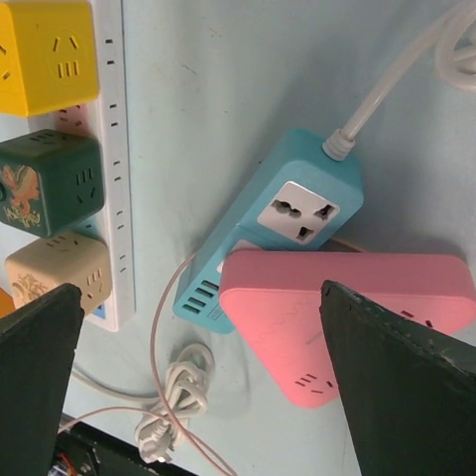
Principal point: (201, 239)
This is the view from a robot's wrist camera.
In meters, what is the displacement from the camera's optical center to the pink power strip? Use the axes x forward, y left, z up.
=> [0.217, -0.111, -0.023]
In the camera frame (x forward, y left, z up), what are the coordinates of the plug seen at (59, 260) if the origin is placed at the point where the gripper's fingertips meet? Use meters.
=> [0.165, 0.104, 0.002]
